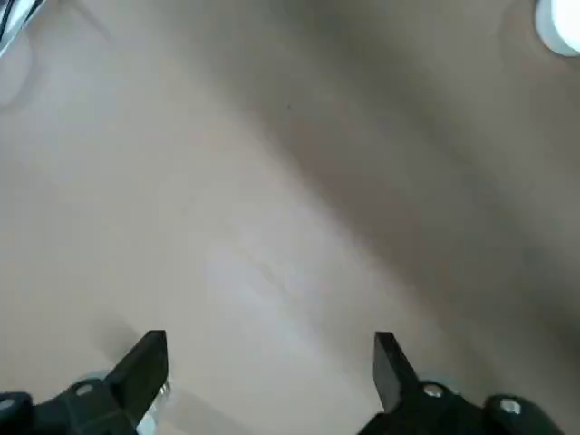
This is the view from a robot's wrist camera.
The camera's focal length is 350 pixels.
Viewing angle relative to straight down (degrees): 10°
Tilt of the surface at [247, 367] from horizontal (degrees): 0°
